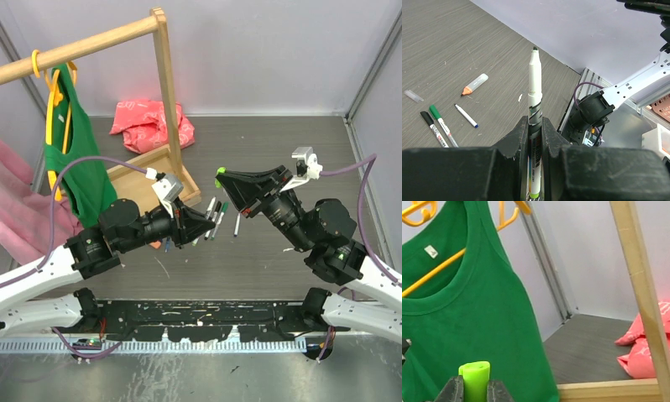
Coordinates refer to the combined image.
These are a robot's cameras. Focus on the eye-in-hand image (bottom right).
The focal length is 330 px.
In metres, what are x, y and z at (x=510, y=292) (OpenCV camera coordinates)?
(-0.044, -0.013, 0.561)

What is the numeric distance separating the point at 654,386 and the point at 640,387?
23mm

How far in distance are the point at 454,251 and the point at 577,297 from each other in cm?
59.9

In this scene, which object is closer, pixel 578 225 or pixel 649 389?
pixel 649 389

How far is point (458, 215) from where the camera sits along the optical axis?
0.50 metres

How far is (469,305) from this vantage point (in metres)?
0.50

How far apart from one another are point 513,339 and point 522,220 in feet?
1.61

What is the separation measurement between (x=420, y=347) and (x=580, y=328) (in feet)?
1.96

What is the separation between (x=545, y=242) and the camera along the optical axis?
996 mm

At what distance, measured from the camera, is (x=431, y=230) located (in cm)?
47.3

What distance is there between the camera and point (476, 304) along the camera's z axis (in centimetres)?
51.3

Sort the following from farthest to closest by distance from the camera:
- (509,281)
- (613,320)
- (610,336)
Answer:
(613,320) > (610,336) > (509,281)

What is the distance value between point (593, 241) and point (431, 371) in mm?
569

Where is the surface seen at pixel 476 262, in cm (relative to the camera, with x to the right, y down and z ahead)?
(-9.1, -5.9, 50.9)

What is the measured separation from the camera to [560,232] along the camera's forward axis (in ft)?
3.10

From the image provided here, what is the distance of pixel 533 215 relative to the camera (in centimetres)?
96.0

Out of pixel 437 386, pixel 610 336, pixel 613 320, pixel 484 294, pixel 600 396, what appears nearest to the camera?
pixel 437 386

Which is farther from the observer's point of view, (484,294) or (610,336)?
(610,336)

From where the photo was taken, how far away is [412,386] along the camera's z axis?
0.43m

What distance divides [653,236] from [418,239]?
51.6 centimetres

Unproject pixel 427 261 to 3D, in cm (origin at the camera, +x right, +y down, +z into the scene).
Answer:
(-15.3, -5.7, 46.6)

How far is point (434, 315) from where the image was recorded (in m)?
0.46

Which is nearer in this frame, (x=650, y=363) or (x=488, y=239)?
(x=488, y=239)
